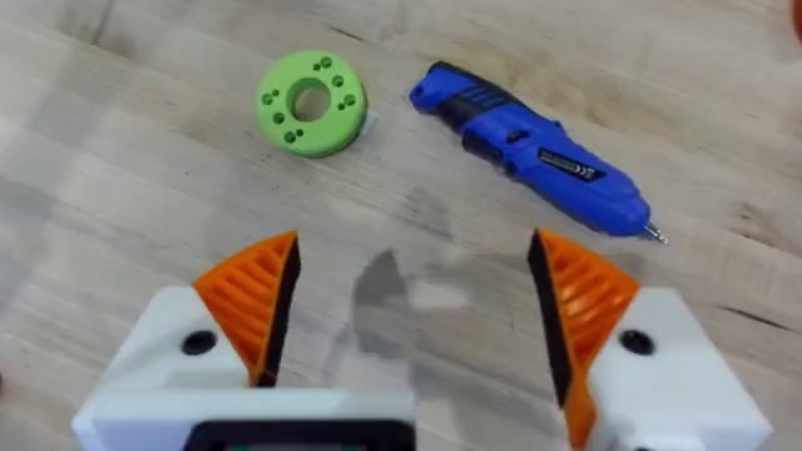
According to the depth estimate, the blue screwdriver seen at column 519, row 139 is 34.5 centimeters from the camera.
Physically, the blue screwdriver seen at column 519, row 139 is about 22.0 centimeters in length.
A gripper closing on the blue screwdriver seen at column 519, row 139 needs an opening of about 5.1 centimeters.
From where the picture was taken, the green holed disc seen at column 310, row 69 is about 37.9 centimeters away.
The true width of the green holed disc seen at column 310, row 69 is 9.1 centimeters.
